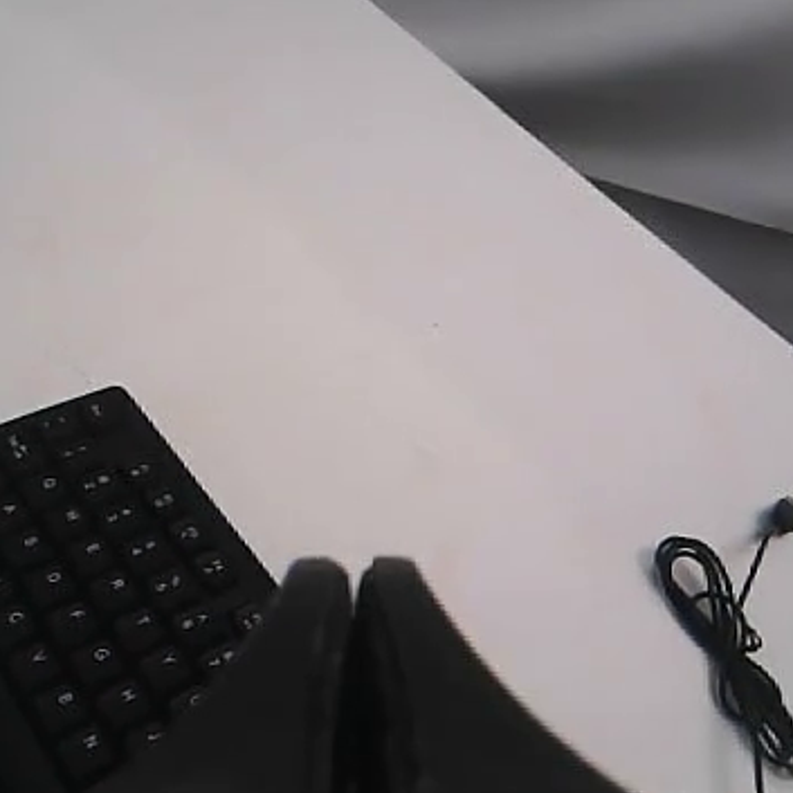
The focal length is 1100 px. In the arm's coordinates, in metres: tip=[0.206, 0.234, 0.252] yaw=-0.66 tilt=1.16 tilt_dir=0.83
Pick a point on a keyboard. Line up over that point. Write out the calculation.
Keyboard: pixel (34, 587)
Spot straight below the gripper: below the image
Error right in the image: about -0.060 m
Error up in the image: about 0.181 m
Image right, in the arm's axes = (cos(yaw), sin(yaw)) = (cos(-0.66), sin(-0.66)) = (0.790, -0.613)
Image up, in the arm's axes = (-sin(yaw), cos(yaw)) = (0.613, 0.790)
Move = error right * image right + error up * image up = -0.060 * (0.790, -0.613) + 0.181 * (0.613, 0.790) = (0.064, 0.180) m
Target = tip + move = (0.206, 0.234) + (0.064, 0.180) = (0.270, 0.414) m
Distance to move = sqrt(0.064^2 + 0.180^2) = 0.191 m
Already lined up (within 0.02 m)? 0.191 >= 0.02, so no
